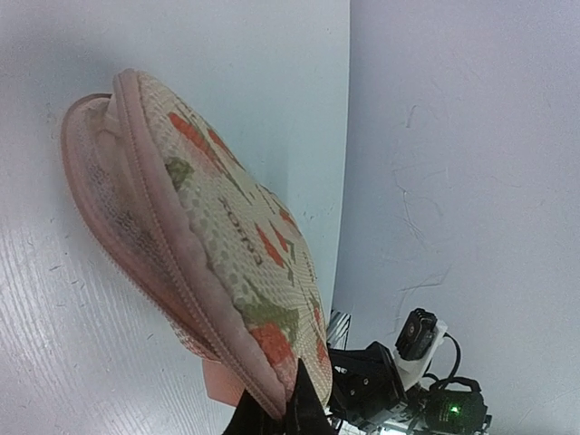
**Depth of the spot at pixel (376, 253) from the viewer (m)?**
0.609 m.

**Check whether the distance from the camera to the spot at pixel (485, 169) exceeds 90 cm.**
No

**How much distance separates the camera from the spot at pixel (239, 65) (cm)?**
About 26.8 cm from the camera.

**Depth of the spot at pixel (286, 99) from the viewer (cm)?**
It's about 35.0 cm away.

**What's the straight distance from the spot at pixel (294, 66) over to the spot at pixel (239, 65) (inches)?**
Roughly 4.2 in in a straight line.

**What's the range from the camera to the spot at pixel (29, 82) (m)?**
It's 0.119 m away.

